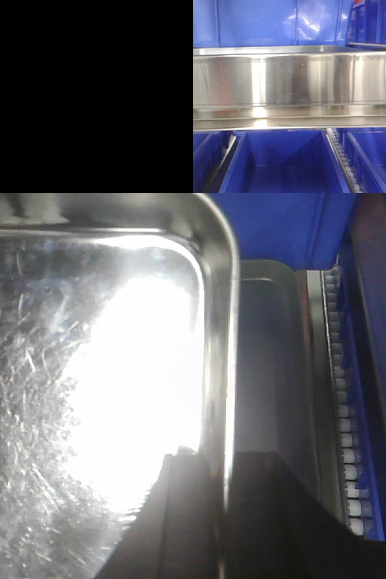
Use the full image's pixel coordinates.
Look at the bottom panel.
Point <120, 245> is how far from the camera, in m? ~0.170 m
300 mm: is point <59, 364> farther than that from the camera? no
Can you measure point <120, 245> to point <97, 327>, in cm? ~3.7 cm
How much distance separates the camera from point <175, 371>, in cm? ~16.3 cm
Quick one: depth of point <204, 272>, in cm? ~16.6 cm
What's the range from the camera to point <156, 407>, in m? ~0.160 m
